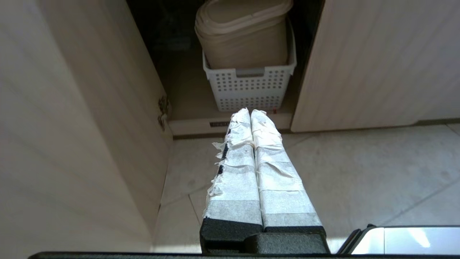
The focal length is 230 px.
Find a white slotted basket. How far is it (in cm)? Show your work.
Location: (251, 88)
Edges: (212, 90), (296, 60)
Size in the image = sqrt((296 - 212)^2 + (90 - 60)^2) = 89 px
Physical size ≈ 25.5 cm
Depth = focal length * physical size / size in the image = 230 * 25.5 / 89 = 65.9 cm
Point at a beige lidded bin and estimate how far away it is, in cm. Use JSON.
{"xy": [242, 32], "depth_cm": 56.9}
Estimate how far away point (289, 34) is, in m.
0.686
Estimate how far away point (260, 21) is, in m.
0.552
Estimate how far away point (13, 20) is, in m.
0.264
